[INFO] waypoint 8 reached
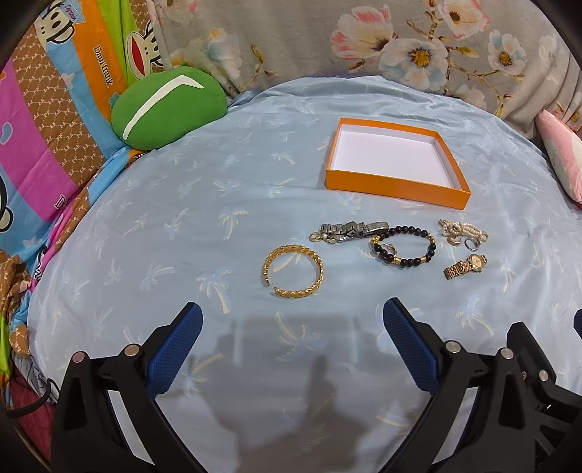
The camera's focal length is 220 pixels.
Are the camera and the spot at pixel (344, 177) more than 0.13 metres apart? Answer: yes
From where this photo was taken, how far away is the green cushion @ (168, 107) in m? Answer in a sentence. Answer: From where the picture was taken, the green cushion @ (168, 107) is about 0.473 metres away.
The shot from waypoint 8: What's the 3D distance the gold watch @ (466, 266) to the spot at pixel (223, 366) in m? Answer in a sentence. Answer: As the crow flies, the gold watch @ (466, 266) to the spot at pixel (223, 366) is 0.262 metres.
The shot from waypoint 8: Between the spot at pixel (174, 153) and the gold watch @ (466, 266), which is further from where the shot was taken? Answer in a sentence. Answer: Of the gold watch @ (466, 266) and the spot at pixel (174, 153), the camera is farther from the spot at pixel (174, 153).
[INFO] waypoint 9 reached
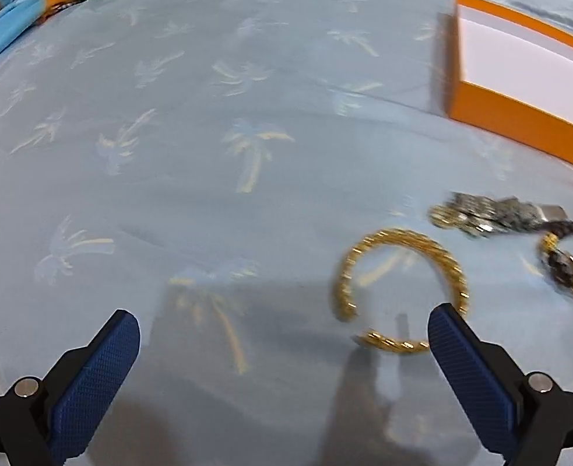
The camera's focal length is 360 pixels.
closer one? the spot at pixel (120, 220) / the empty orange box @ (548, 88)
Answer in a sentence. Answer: Looking at the spot at pixel (120, 220) and the empty orange box @ (548, 88), the camera sits closer to the spot at pixel (120, 220).
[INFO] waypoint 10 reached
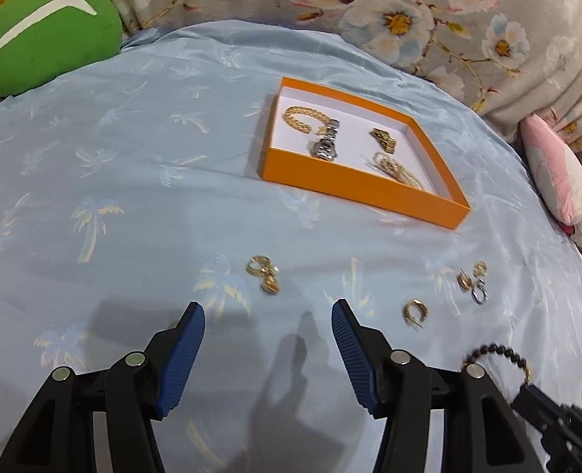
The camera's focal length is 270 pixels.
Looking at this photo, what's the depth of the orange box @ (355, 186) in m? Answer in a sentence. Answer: From where the picture was taken, the orange box @ (355, 186) is about 0.216 metres away.
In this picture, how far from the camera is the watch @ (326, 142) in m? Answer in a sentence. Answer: From the lens, the watch @ (326, 142) is about 0.255 metres away.
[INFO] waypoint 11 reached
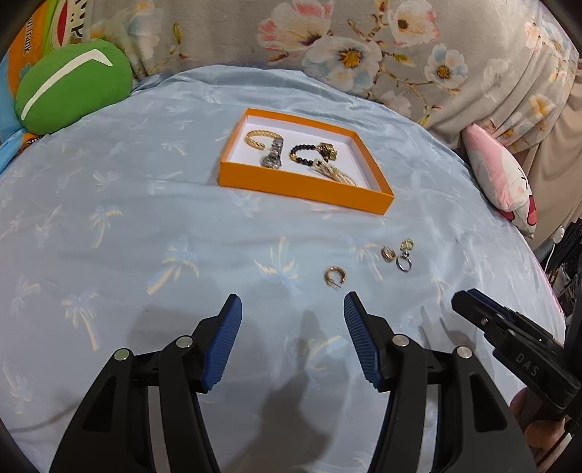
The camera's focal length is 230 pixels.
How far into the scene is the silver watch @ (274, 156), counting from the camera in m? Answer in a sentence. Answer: The estimated depth of the silver watch @ (274, 156) from the camera is 0.284 metres.
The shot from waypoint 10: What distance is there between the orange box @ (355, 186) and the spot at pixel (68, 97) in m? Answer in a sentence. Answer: A straight line from the orange box @ (355, 186) to the spot at pixel (68, 97) would be 0.394 metres long.
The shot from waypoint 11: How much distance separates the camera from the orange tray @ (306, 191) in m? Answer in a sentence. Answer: The depth at the orange tray @ (306, 191) is 0.247 metres.
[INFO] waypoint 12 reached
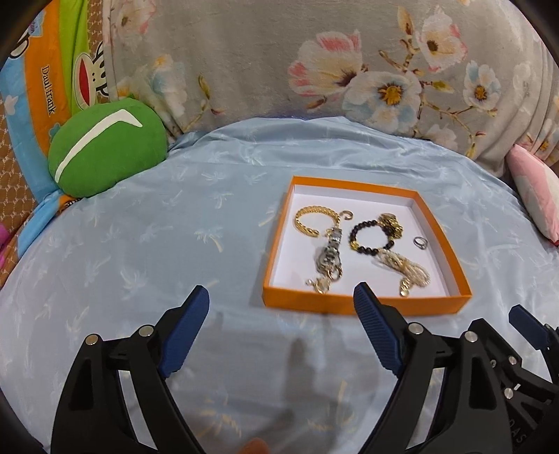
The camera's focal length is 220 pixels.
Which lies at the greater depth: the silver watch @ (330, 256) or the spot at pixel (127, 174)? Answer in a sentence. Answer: Ranking the silver watch @ (330, 256) and the spot at pixel (127, 174) by depth, the farther comes out as the spot at pixel (127, 174).
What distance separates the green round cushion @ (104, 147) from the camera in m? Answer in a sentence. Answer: As far as I can tell, the green round cushion @ (104, 147) is 0.359 metres from the camera.
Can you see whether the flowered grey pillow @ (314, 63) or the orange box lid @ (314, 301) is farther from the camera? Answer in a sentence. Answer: Between the flowered grey pillow @ (314, 63) and the orange box lid @ (314, 301), the greater distance from the camera belongs to the flowered grey pillow.
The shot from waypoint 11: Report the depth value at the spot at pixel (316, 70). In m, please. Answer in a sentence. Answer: The z-distance from the camera to the spot at pixel (316, 70) is 0.516 metres.
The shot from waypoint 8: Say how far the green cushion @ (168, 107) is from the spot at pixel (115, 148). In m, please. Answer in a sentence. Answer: A straight line from the green cushion @ (168, 107) to the spot at pixel (115, 148) would be 0.187 metres long.
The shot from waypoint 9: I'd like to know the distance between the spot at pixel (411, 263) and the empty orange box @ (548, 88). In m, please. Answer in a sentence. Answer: As the crow flies, the spot at pixel (411, 263) to the empty orange box @ (548, 88) is 0.248 metres.
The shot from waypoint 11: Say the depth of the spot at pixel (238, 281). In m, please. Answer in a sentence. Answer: The spot at pixel (238, 281) has a depth from the camera of 0.166 metres.
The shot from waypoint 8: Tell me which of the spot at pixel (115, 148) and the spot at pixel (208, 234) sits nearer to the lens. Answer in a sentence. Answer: Of the spot at pixel (115, 148) and the spot at pixel (208, 234), the camera is closer to the spot at pixel (208, 234).
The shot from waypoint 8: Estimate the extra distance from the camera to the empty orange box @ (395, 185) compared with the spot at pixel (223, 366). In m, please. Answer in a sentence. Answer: From the camera, the empty orange box @ (395, 185) is more distant than the spot at pixel (223, 366) by 0.100 metres.
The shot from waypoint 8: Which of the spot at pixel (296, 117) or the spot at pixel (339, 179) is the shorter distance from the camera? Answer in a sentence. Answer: Of the spot at pixel (296, 117) and the spot at pixel (339, 179), nearest the camera position is the spot at pixel (339, 179).
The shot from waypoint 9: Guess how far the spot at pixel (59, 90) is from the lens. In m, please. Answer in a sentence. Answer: Along the camera's viewing axis, the spot at pixel (59, 90) is 0.252 metres out.
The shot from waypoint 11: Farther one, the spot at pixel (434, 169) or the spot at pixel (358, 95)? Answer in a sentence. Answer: Seen from the camera, of the spot at pixel (434, 169) and the spot at pixel (358, 95) the further one is the spot at pixel (358, 95).
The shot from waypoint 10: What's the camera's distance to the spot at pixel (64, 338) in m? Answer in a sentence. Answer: The camera's distance to the spot at pixel (64, 338) comes out to 0.098 metres.
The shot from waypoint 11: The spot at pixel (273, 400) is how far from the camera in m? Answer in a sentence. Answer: The depth at the spot at pixel (273, 400) is 0.113 metres.
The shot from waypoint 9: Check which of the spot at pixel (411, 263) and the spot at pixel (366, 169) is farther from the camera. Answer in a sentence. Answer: When the spot at pixel (411, 263) and the spot at pixel (366, 169) are compared by camera distance, the farther is the spot at pixel (366, 169).
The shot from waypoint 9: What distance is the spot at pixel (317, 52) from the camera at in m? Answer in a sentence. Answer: The estimated depth of the spot at pixel (317, 52) from the camera is 0.263 metres.
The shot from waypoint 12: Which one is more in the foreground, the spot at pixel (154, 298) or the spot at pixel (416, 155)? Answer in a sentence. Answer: Out of the spot at pixel (154, 298) and the spot at pixel (416, 155), closest to the camera is the spot at pixel (154, 298).
